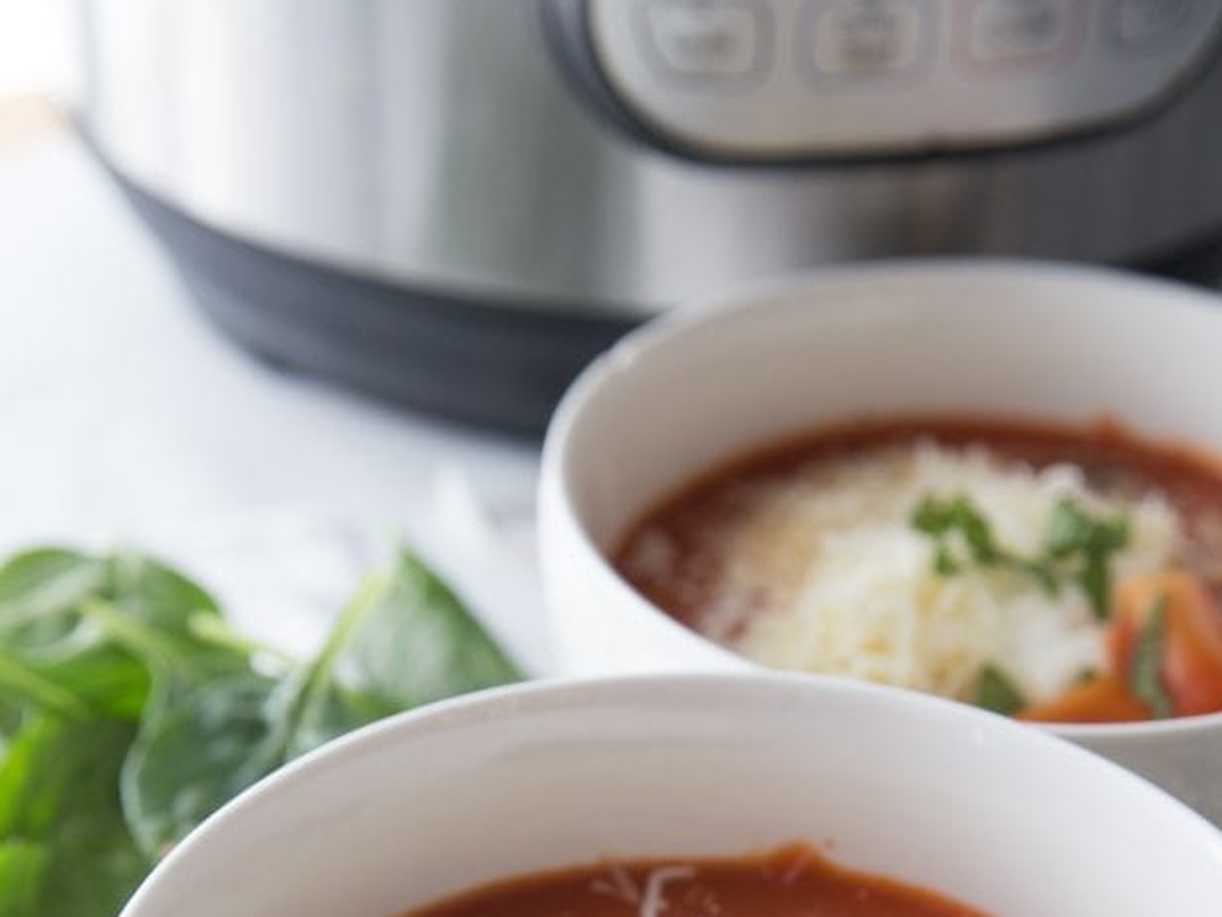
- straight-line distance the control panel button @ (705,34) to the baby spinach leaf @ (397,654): 10.7 centimetres
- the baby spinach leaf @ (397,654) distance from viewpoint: 55.6 centimetres
